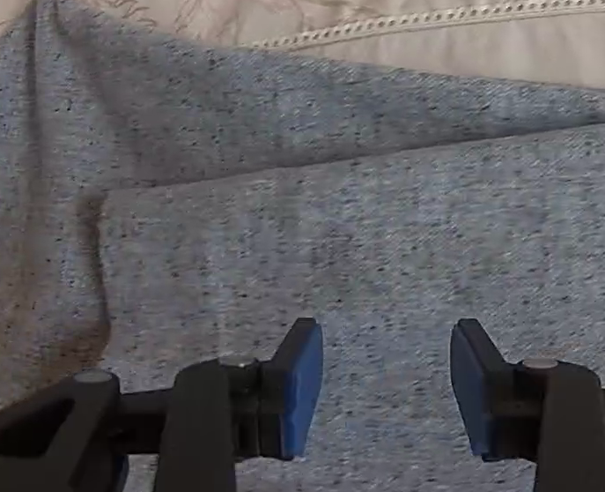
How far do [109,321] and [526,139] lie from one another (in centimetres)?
17.0

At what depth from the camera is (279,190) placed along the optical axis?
22.7cm

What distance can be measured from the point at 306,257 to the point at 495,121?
0.081 meters

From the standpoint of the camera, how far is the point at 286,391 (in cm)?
10.4

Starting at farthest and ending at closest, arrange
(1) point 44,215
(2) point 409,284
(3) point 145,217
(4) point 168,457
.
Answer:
(1) point 44,215 > (3) point 145,217 > (2) point 409,284 > (4) point 168,457

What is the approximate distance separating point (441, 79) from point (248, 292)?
0.102 meters

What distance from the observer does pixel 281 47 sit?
25.8 cm

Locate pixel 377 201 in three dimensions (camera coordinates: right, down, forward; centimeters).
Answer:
(2.5, -1.5, 22.0)

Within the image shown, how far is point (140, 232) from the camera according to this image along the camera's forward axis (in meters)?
0.241

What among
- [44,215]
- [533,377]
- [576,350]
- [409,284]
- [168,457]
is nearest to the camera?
[168,457]

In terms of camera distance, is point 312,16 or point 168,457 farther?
point 312,16

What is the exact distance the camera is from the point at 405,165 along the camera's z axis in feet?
0.713

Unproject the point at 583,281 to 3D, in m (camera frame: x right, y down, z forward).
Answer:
(0.090, 0.013, 0.197)

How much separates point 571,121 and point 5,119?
0.805 feet

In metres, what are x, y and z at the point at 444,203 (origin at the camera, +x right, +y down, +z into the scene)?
(0.047, -0.014, 0.213)

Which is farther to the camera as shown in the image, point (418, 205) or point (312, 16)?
point (312, 16)

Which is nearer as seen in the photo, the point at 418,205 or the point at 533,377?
the point at 533,377

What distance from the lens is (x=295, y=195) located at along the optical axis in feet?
0.741

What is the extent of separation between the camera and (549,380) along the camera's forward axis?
9.1 centimetres

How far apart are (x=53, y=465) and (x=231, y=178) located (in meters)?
0.175

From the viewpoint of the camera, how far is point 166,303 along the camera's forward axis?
0.781 feet

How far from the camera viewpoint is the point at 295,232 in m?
0.227

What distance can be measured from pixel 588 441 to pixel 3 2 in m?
0.362
